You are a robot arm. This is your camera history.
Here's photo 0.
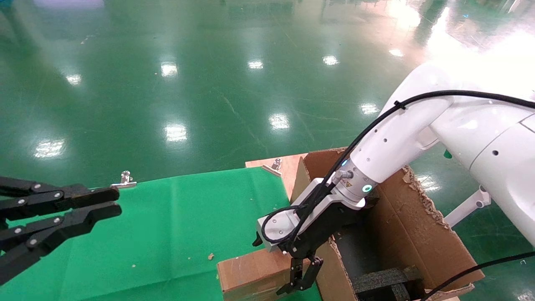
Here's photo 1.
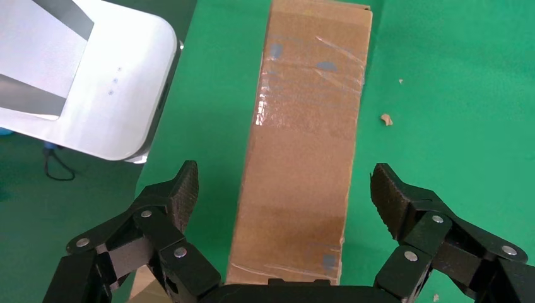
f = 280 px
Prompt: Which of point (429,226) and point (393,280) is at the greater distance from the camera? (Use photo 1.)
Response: point (429,226)

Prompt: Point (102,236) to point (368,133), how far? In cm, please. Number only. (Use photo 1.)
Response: 35.2

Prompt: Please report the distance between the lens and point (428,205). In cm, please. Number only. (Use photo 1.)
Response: 11.2

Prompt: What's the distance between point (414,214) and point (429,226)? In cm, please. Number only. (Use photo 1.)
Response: 1.4

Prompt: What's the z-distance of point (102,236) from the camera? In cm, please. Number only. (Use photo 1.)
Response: 9.1

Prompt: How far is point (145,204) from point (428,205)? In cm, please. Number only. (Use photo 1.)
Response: 11.4

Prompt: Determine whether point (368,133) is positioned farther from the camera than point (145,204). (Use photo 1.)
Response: yes

